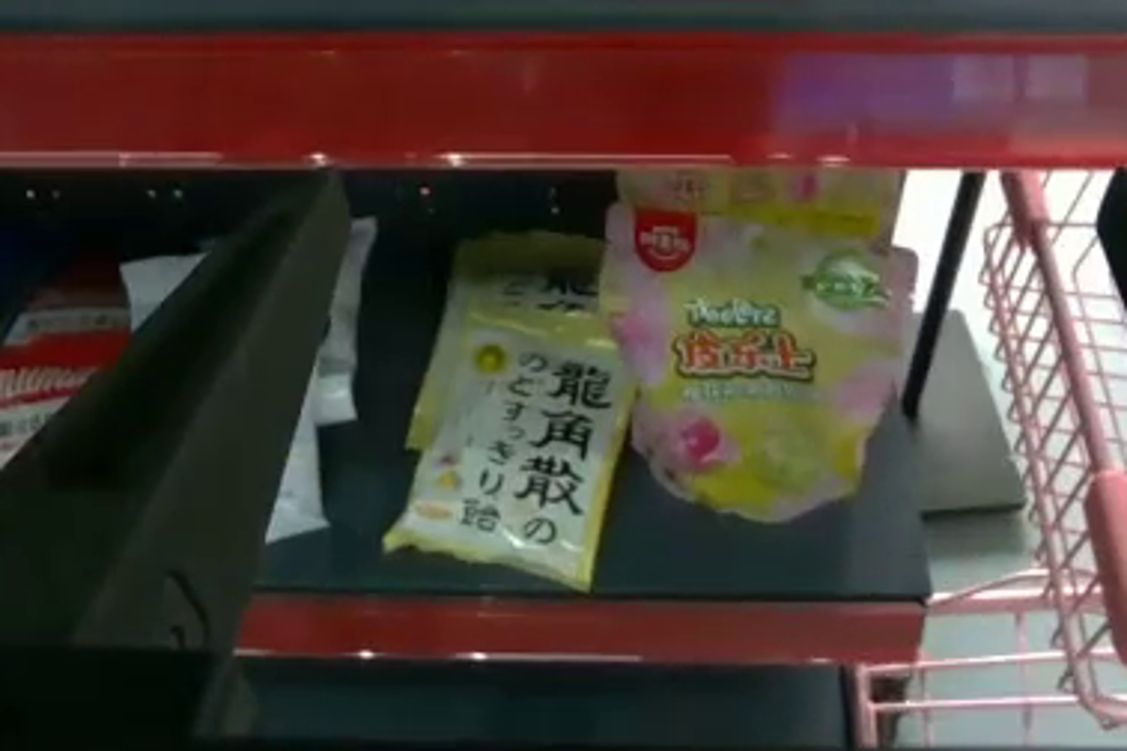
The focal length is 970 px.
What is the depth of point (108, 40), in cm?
28.8
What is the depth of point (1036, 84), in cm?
28.3
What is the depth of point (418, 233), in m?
0.79
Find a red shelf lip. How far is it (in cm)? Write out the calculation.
Pixel: (609, 99)
Endpoints: (439, 34), (439, 165)
Size in the image = 165 - 34 = 131 px
True size ≈ 3.9 cm
Distance from the camera = focal length × true size / size in the image = 970 × 3.9 / 131 = 28.9 cm
